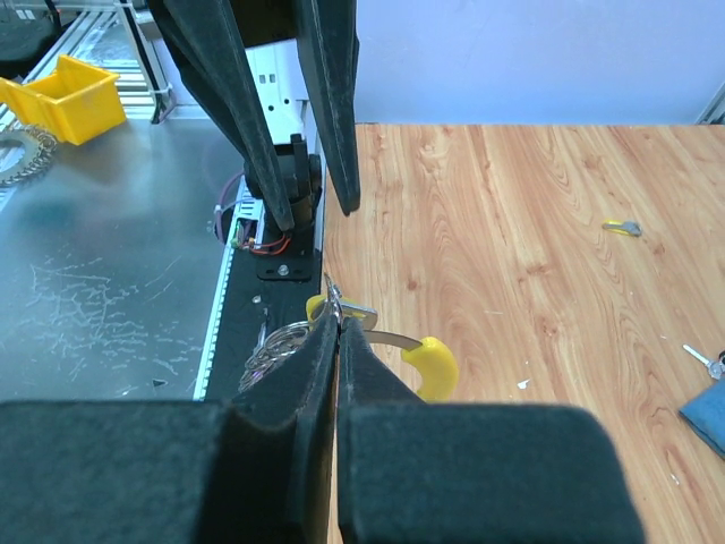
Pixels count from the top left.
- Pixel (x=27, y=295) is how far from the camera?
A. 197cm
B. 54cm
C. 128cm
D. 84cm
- B
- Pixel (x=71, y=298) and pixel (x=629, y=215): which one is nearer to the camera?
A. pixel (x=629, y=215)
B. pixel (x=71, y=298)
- B
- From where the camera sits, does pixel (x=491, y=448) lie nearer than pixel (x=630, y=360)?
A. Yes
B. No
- A
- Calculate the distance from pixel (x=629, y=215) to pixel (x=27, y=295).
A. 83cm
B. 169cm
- A
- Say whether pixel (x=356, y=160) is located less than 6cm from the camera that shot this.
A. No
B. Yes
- A
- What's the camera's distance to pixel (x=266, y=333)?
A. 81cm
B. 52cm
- B
